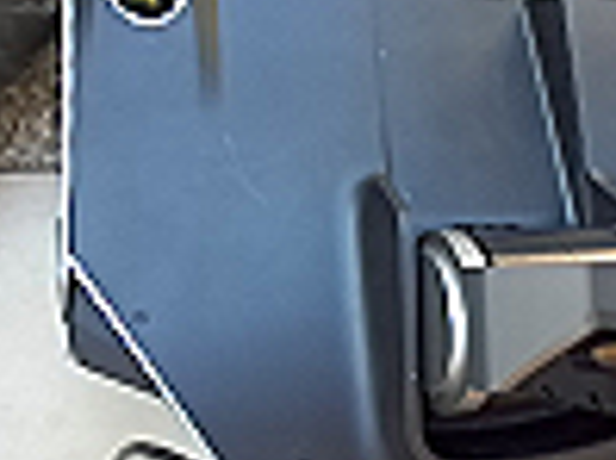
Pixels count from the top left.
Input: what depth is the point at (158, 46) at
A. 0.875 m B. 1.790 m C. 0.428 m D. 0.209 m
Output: C
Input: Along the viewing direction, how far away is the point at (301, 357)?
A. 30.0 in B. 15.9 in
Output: B
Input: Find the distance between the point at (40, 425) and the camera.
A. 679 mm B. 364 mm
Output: A
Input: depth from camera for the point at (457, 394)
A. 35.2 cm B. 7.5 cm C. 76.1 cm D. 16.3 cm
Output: A
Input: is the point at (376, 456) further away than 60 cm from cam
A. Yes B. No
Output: B
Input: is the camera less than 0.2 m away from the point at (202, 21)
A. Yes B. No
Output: B
